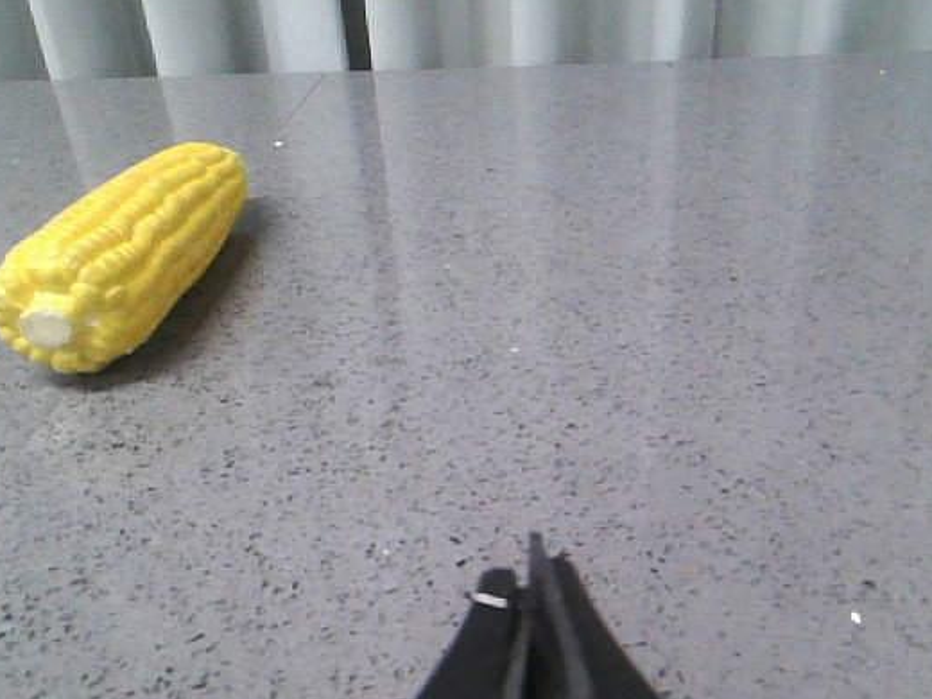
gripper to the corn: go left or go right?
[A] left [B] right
[A] left
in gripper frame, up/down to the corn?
Up by 0.5 centimeters
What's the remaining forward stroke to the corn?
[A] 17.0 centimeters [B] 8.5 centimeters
[A] 17.0 centimeters
